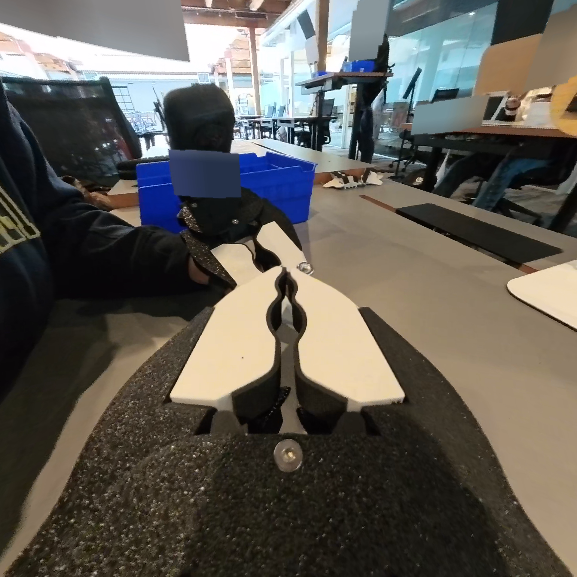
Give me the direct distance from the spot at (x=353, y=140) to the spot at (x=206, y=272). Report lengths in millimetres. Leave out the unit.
3585
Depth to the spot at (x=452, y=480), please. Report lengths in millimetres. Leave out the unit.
45
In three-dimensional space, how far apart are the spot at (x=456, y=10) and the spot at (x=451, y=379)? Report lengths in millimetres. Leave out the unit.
5600
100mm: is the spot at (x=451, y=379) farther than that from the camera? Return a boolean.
True
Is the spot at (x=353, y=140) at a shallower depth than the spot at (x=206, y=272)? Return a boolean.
False
